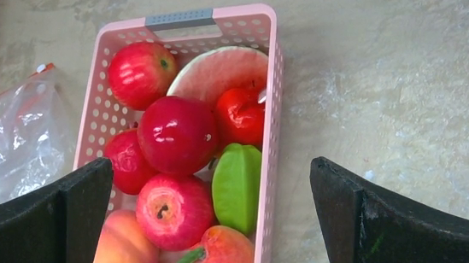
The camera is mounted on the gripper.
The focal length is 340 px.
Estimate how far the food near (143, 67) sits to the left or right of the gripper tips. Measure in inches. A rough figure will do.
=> 3 in left
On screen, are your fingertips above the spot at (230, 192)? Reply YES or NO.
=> YES
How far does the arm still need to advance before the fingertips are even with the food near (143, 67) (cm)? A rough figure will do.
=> about 19 cm
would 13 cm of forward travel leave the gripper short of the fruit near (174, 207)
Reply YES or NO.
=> NO
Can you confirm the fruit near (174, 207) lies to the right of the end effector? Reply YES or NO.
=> NO
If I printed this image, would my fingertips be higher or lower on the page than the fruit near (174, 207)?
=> higher
